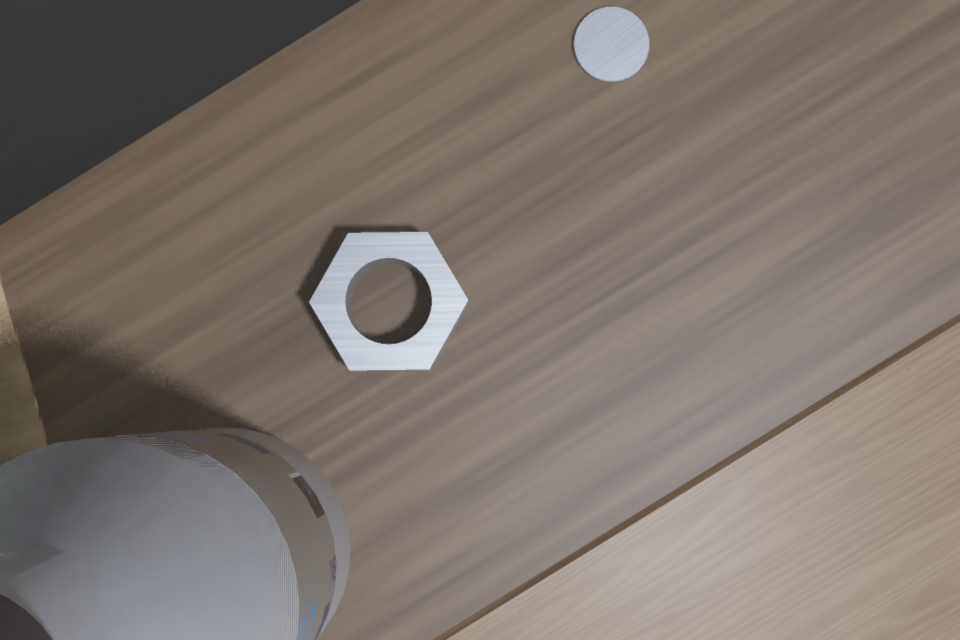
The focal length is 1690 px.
Input: What's the camera's distance to the surface at x=589, y=61? No need to be exact.
Output: About 0.41 meters.
Input: Farther one, the surface at x=915, y=380 or the nut at pixel x=367, y=258?
Output: The surface at x=915, y=380.
Input: Give me the depth of the surface at x=114, y=232. No need to be exact.
Output: About 0.41 meters.
